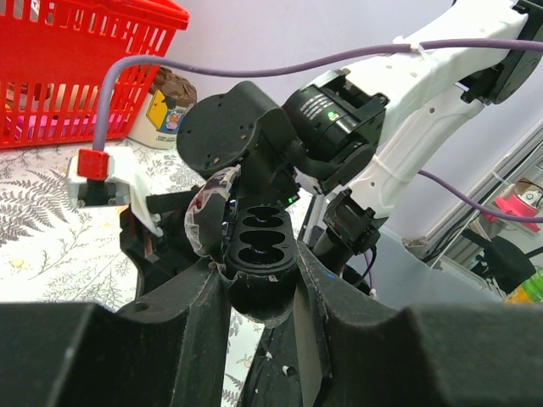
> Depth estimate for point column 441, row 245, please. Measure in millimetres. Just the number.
774
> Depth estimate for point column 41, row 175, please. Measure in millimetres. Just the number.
447
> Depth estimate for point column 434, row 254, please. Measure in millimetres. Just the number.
788
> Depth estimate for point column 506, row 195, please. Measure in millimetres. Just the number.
1314
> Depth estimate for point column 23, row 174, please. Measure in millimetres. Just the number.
436
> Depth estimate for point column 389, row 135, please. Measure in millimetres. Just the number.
297
